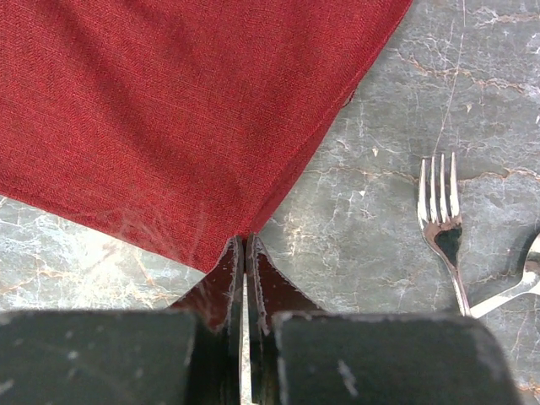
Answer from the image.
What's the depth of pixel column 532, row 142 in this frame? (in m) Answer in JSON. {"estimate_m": 0.21}
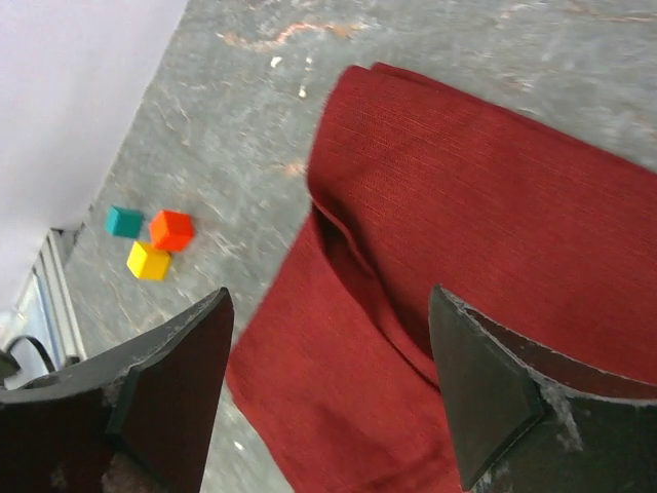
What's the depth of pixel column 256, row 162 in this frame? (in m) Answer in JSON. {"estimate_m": 0.34}
